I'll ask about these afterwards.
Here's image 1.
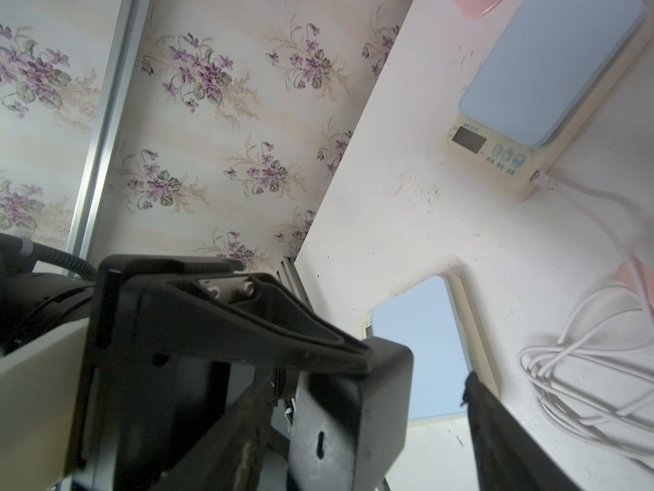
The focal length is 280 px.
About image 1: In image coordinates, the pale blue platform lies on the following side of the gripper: right.
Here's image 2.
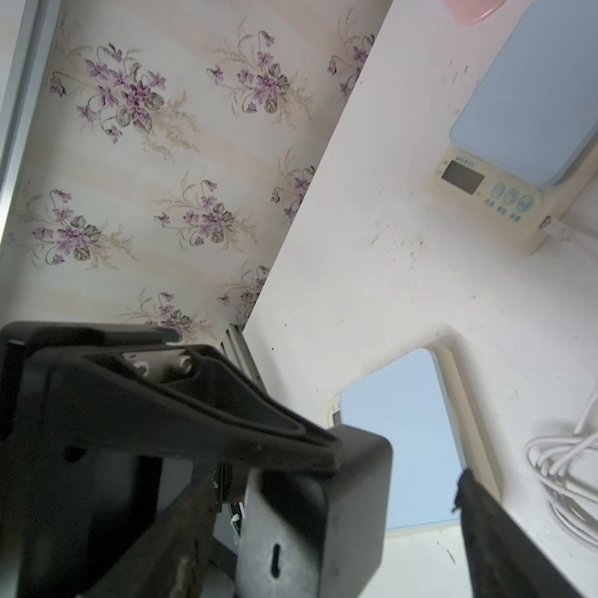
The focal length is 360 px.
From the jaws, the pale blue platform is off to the right as seen in the photo.
